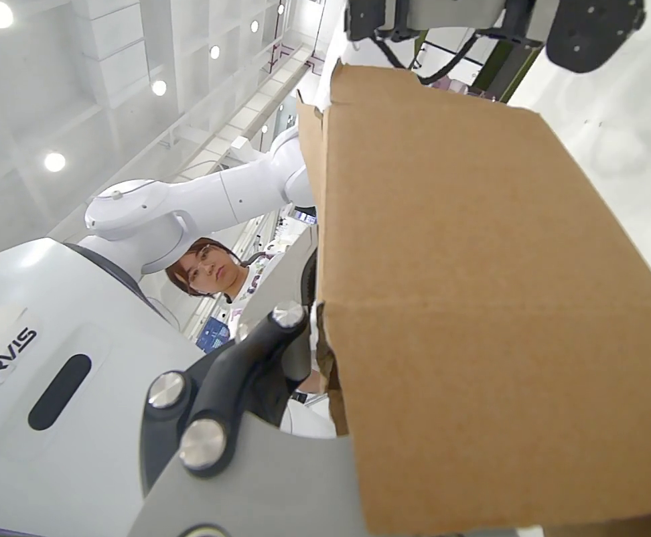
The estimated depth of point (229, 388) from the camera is 0.2 feet.
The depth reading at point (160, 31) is 13.4 feet.
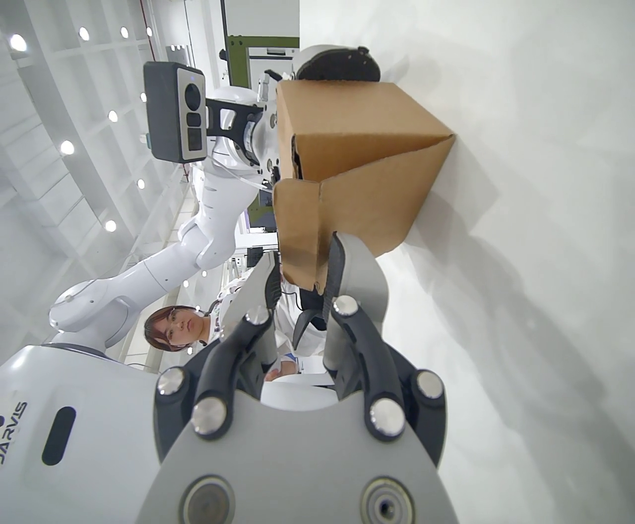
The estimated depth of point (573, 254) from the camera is 0.2 feet.
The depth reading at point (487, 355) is 0.3 feet.
